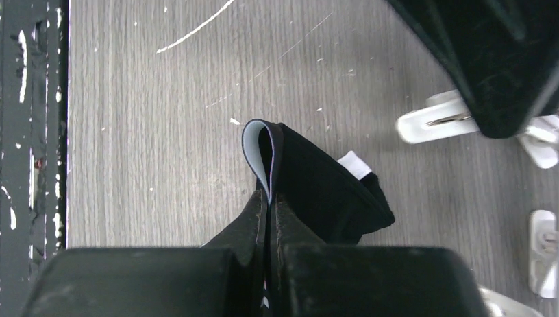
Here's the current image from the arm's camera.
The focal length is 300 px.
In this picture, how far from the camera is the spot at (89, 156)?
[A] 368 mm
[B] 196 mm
B

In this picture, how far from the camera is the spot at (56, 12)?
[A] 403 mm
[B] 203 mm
B

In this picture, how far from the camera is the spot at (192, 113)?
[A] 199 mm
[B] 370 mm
A

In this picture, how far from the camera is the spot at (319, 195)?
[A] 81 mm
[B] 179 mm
B

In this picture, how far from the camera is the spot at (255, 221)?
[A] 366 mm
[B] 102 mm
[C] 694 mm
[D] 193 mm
B

